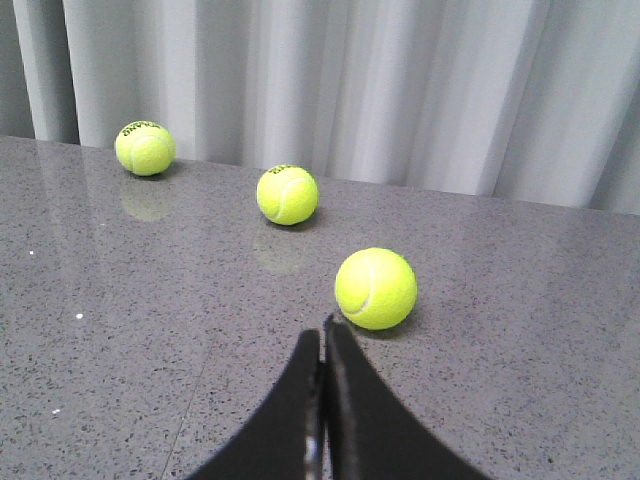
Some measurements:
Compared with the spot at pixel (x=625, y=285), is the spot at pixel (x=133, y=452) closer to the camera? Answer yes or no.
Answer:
yes
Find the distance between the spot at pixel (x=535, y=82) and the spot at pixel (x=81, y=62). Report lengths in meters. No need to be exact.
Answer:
0.59 m
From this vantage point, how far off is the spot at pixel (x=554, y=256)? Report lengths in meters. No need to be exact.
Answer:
0.56 m
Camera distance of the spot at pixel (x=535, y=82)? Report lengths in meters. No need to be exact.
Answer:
0.65 m
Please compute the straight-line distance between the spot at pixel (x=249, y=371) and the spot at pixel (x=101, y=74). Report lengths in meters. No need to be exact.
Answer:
0.48 m
